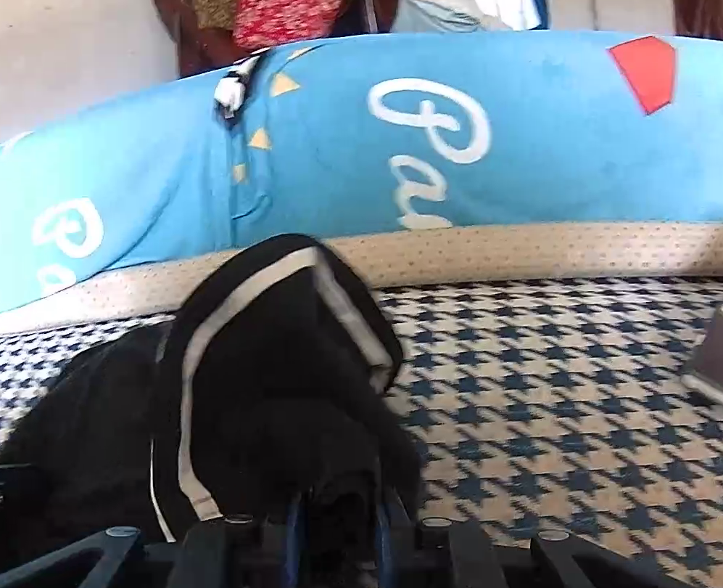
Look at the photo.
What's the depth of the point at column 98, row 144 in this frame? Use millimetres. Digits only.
411
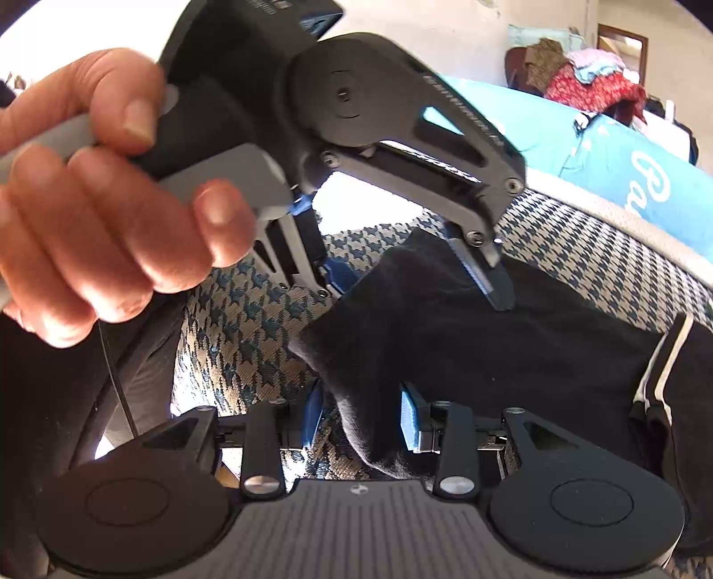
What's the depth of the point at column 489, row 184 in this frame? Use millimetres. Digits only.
100
